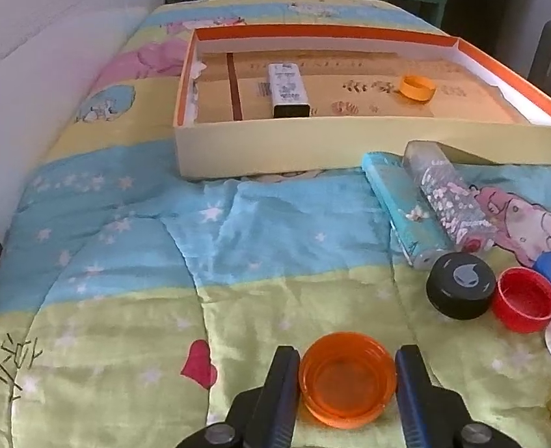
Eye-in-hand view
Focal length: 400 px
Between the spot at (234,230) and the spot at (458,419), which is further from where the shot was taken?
The spot at (234,230).
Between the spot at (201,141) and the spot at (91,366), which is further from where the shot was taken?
The spot at (201,141).
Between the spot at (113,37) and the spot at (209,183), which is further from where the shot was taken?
The spot at (113,37).
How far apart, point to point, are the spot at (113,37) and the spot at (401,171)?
42.3 cm.
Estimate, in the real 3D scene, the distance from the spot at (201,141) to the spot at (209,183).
2.3 cm.
